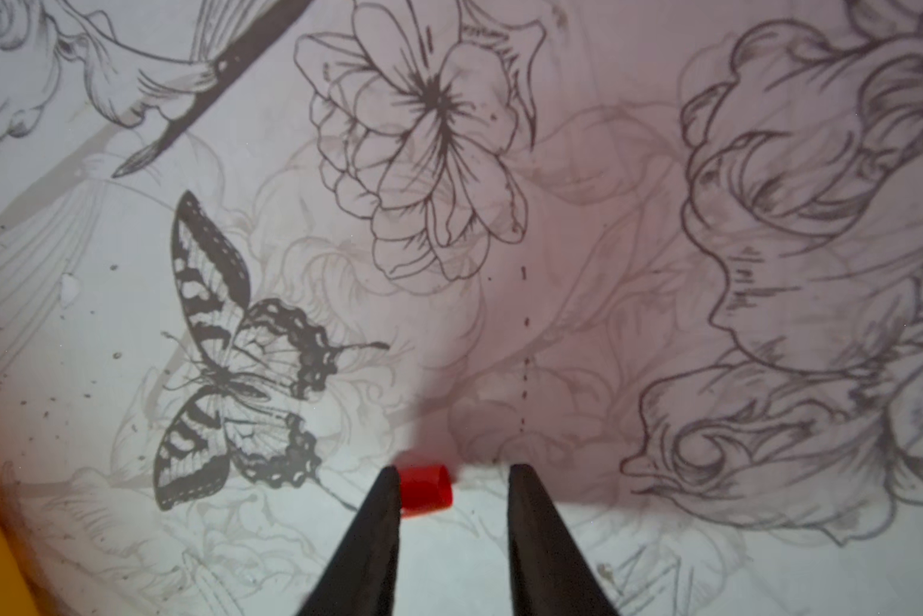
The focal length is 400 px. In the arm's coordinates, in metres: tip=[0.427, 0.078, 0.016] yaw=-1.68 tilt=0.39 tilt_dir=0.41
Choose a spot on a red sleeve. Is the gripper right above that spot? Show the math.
Red sleeve: at (425, 490)
Spot straight below the gripper: (463, 472)
Offset right in the image ≈ -0.009 m
Offset up in the image ≈ -0.003 m
Image right, in the arm's axes = (cos(yaw), sin(yaw)) = (cos(-1.68), sin(-1.68)) = (-0.109, -0.994)
Image up, in the arm's axes = (-sin(yaw), cos(yaw)) = (0.994, -0.109)
Move = offset right × image right + offset up × image up = -0.009 × (-0.109, -0.994) + (-0.003) × (0.994, -0.109) = (-0.002, 0.009) m
Goal = tip + move = (0.427, 0.078) + (-0.002, 0.009) = (0.425, 0.087) m
Distance to move = √((-0.002)² + 0.009²) = 0.009 m
Lined up (within 0.02 m)? 0.009 < 0.02, so yes
